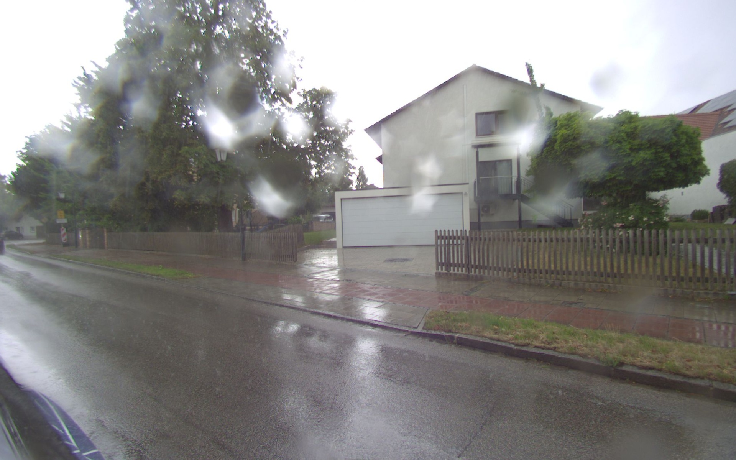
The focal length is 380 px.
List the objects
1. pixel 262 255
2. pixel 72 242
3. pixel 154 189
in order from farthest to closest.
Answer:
pixel 72 242
pixel 154 189
pixel 262 255

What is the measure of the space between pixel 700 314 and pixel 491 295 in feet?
11.1

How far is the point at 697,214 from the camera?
74.8ft

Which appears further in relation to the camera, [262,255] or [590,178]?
[262,255]

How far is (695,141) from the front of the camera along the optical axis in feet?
32.6

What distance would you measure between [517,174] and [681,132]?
12.3 m

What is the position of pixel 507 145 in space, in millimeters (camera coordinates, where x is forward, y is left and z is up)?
(20096, -7642, 4233)

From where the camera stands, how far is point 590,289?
23.7 ft

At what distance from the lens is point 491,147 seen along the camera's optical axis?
20.2 metres

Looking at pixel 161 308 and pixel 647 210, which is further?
pixel 161 308

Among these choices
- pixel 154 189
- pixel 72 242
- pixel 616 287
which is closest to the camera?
pixel 616 287

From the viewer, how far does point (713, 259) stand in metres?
6.18

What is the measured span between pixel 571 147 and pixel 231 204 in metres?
14.0

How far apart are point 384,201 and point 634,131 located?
970cm

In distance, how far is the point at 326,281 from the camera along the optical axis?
951 centimetres

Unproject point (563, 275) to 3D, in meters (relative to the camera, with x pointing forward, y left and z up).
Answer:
(7.74, -4.07, -0.93)

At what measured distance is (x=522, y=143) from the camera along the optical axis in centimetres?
2152

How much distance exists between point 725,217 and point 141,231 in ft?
107

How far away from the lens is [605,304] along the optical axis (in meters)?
6.93

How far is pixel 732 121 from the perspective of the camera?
31107mm

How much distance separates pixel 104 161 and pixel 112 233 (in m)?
7.59

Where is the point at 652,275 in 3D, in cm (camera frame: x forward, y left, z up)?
(671, -510, -79)

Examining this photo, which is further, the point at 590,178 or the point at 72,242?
the point at 72,242
